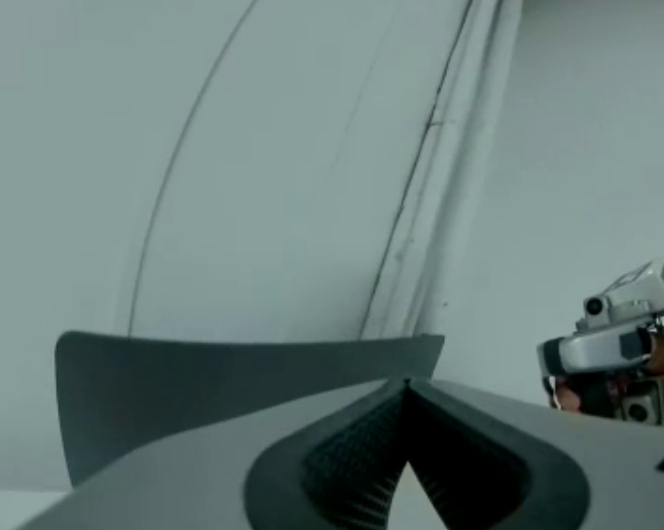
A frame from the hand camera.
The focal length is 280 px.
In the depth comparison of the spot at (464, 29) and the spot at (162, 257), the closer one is the spot at (162, 257).
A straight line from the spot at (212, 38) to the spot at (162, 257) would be thirty-three centimetres long.
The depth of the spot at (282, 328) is fifty-eight centimetres.
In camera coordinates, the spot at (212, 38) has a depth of thirty-five centimetres.
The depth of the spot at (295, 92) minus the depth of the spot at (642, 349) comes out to thirty-three centimetres.
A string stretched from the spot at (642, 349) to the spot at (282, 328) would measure fifty-six centimetres.
